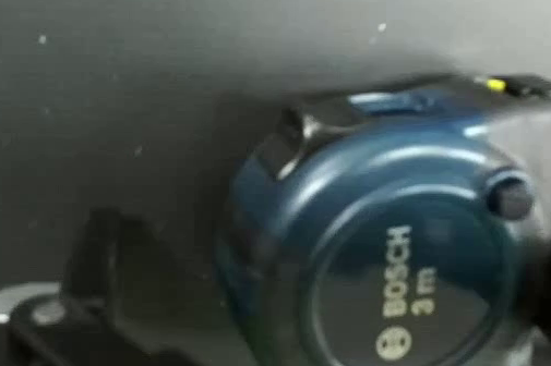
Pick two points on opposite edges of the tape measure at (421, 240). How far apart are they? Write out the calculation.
True size ~ 6.0 cm
Opposite edges: (220, 233), (550, 246)
Size in pixels = sqrt((550 - 220)**2 + (246 - 233)**2) = 330 px
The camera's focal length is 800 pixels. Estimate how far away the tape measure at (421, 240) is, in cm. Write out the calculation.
Depth = focal length * true size / size in pixels = 800 * 6.0 / 330 = 14.5 cm
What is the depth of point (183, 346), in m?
0.181
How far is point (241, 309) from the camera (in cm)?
14.6
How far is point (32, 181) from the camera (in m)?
0.163
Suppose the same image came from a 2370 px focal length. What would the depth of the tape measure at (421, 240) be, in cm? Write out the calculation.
Depth = focal length * true size / size in pixels = 2370 * 6.0 / 330 = 43.1 cm
